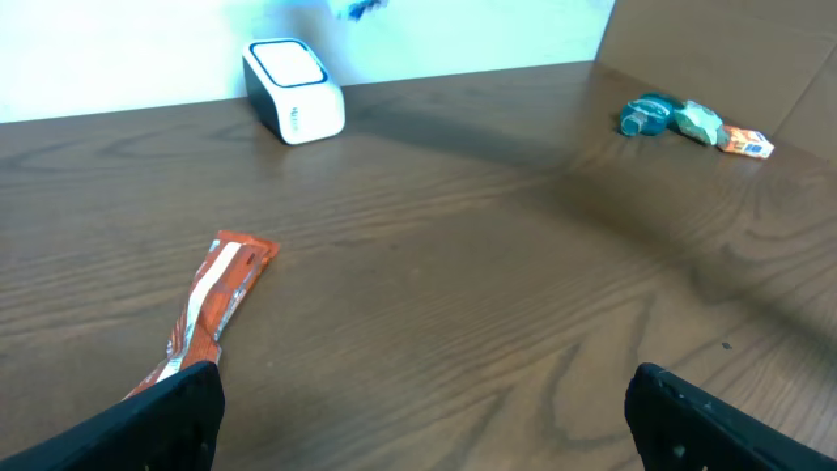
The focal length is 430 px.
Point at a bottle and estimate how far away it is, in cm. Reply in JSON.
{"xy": [646, 117], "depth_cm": 69.0}
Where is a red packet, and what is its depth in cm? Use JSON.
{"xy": [239, 255], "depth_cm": 35.6}
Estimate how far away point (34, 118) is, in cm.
48.1
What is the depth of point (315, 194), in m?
0.446
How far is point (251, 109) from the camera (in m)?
0.574
